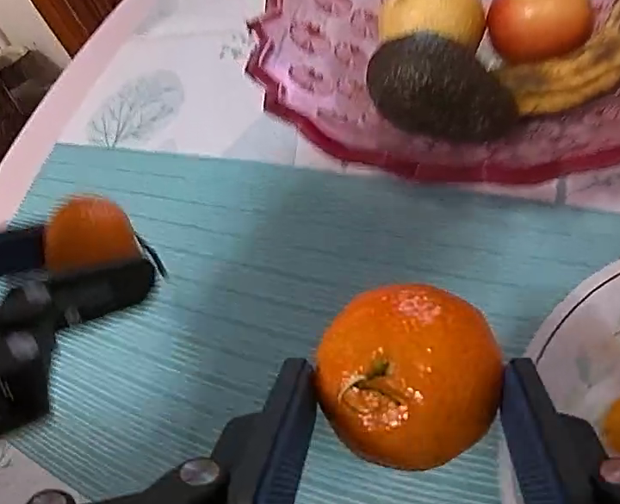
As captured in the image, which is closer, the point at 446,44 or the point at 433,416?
the point at 433,416

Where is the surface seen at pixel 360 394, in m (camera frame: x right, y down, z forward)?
(0.010, 0.030, 0.109)

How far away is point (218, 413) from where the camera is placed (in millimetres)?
262

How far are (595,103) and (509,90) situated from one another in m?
0.052

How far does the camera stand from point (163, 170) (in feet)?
1.183

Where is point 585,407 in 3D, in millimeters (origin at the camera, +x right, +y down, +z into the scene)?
(121, 72, 207)

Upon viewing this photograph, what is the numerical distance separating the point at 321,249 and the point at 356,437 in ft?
0.603

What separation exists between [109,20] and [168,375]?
0.421 m

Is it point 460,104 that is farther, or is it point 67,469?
point 67,469

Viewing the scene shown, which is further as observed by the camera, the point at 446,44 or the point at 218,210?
the point at 218,210

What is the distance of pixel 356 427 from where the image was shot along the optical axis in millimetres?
110

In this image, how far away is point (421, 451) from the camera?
0.348 ft

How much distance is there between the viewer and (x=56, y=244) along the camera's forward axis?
6.46 inches

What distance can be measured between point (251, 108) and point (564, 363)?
26.3 cm

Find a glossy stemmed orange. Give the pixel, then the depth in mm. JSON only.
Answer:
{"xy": [408, 376], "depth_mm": 107}

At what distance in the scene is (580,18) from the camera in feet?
0.815

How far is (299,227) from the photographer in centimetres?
30.1

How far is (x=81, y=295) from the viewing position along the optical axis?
0.142m
